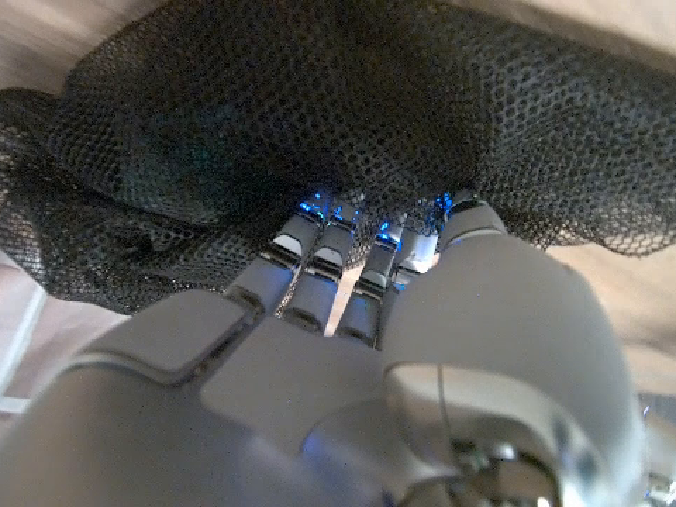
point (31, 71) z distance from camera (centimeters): 17.2
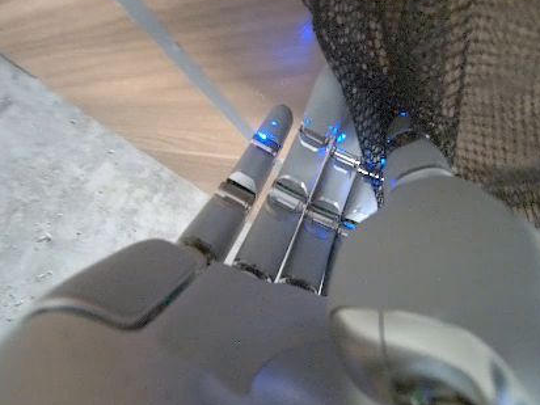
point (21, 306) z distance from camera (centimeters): 34.8
